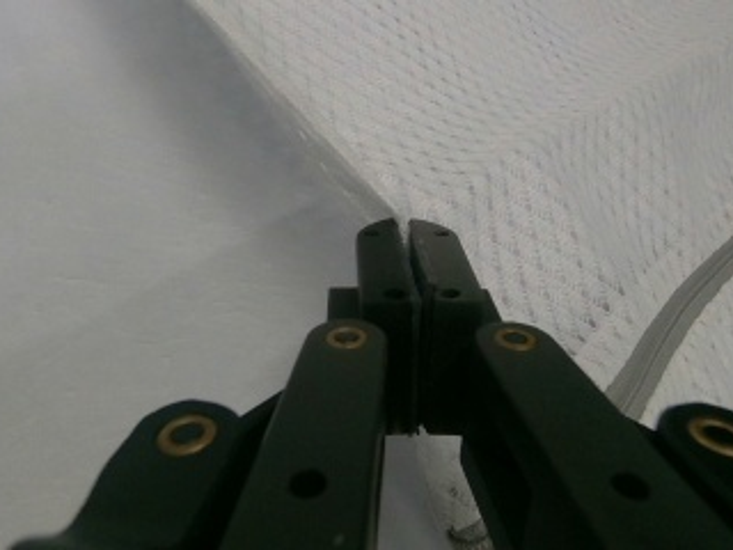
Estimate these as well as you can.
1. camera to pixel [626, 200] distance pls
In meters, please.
0.172 meters
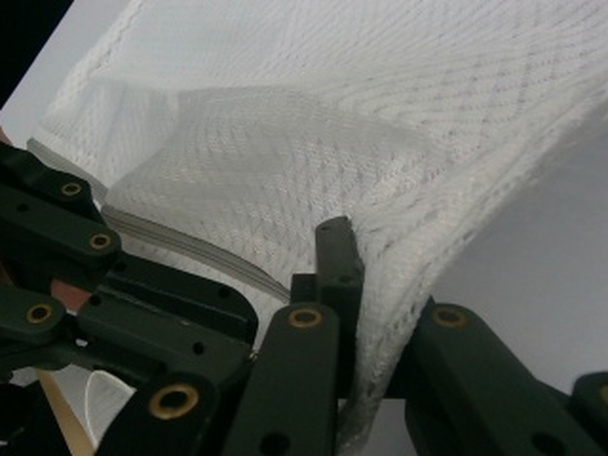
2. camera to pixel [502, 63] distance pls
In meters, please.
0.129 meters
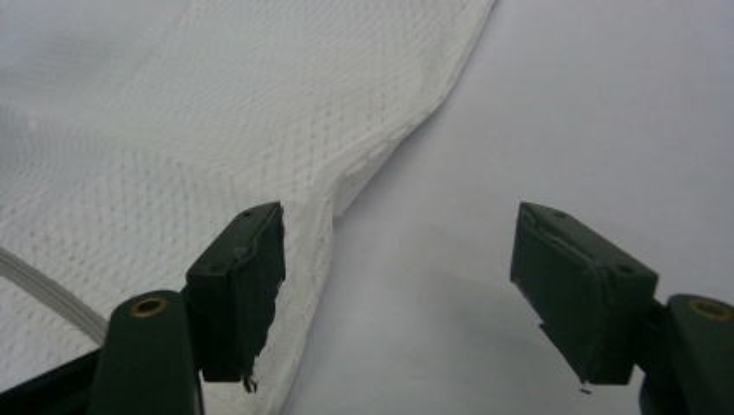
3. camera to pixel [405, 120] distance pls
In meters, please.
0.177 meters
